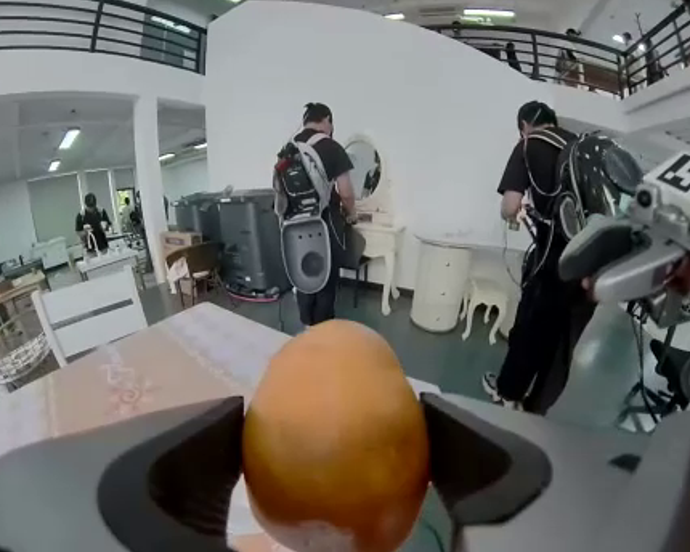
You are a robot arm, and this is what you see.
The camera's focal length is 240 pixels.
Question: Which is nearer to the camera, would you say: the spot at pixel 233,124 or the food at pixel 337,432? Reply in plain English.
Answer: The closer one is the food at pixel 337,432.

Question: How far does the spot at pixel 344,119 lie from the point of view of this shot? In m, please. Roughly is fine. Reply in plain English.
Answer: Roughly 2.2 metres.

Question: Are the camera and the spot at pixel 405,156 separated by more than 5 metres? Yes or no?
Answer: No

